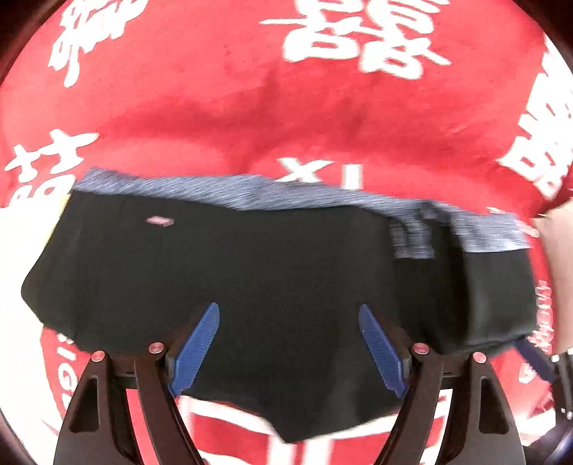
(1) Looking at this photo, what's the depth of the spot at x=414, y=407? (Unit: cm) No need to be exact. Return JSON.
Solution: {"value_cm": 4}
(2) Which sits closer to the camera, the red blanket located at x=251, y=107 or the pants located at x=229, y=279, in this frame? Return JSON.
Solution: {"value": "pants"}
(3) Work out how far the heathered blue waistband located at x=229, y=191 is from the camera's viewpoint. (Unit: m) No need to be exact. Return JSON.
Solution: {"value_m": 0.20}
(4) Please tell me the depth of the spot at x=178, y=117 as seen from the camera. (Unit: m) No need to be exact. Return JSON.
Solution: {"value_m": 0.21}
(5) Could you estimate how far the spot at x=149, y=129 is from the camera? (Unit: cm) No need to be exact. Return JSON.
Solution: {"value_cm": 22}
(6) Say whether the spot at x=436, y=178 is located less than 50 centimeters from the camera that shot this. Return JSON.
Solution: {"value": true}
